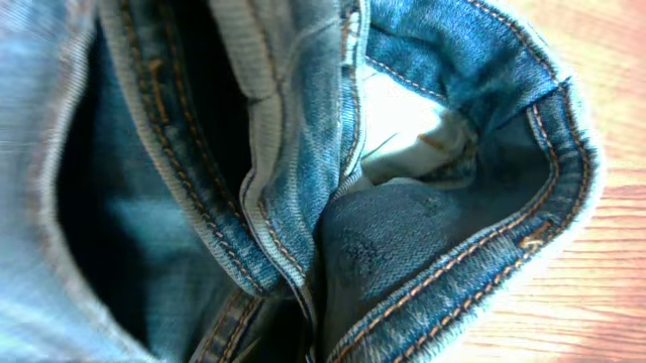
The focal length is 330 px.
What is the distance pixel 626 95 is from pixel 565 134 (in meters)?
0.145

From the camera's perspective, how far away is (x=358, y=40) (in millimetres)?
144

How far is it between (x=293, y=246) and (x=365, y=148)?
8.7cm

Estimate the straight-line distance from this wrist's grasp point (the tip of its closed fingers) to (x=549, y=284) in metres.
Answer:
0.228

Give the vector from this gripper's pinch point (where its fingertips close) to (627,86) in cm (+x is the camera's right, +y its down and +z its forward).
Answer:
(18.8, -9.3, 10.5)

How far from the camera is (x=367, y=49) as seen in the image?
0.154 metres

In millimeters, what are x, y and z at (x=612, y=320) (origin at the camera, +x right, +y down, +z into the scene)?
(239, 114, 269)

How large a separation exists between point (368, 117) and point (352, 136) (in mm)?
15

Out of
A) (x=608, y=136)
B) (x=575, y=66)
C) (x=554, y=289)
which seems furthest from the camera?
(x=554, y=289)

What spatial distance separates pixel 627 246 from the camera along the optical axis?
245 millimetres

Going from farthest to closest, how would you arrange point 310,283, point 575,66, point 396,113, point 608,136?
point 608,136 → point 575,66 → point 396,113 → point 310,283

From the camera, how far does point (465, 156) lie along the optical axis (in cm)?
16.5

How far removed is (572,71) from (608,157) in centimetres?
6.9

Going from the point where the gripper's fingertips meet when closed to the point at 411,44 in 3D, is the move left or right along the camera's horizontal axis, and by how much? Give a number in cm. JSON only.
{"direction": "right", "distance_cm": 4.0}

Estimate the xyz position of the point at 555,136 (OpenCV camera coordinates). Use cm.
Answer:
(8.0, -1.6, 11.2)

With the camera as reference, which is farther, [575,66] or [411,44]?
[575,66]

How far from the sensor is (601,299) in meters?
0.258

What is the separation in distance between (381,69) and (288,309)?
123 millimetres

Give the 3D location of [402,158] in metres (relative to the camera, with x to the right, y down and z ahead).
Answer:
(0.041, -0.012, 0.173)

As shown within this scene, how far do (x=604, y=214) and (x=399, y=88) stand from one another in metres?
0.188

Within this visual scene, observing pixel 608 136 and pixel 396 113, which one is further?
pixel 608 136

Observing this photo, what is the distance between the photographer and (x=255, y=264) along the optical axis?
0.308ft

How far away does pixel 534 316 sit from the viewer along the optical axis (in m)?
0.250

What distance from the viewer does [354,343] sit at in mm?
61

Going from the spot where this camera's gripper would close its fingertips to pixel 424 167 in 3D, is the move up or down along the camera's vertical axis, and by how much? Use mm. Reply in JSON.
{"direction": "up", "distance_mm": 41}

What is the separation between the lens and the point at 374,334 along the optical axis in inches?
2.58

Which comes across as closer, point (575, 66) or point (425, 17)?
point (425, 17)
